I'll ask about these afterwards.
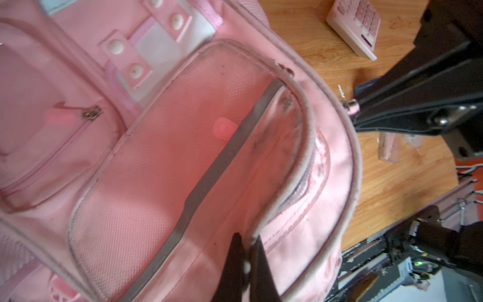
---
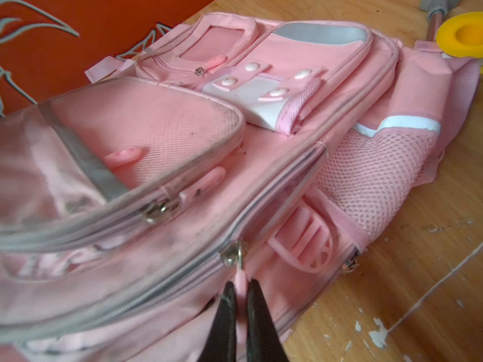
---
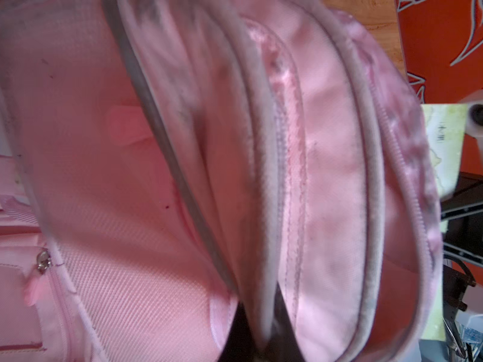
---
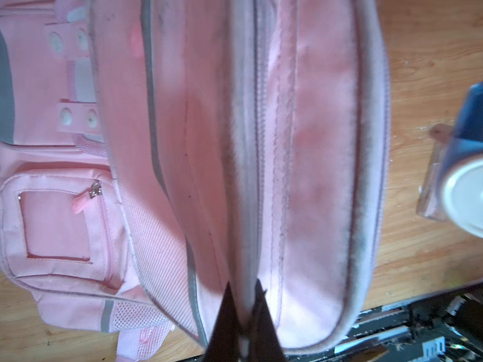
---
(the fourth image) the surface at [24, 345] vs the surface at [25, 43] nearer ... the surface at [25, 43]
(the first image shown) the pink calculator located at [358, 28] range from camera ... 340mm
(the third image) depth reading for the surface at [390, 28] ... 475mm
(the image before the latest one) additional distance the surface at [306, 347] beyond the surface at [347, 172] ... 41mm
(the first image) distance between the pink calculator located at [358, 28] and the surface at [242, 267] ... 442mm
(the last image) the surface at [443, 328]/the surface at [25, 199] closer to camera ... the surface at [25, 199]
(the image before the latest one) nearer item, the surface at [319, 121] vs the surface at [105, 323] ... the surface at [319, 121]
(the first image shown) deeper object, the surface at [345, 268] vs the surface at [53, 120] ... the surface at [345, 268]
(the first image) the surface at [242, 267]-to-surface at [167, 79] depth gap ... 79mm
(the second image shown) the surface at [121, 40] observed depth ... 454mm
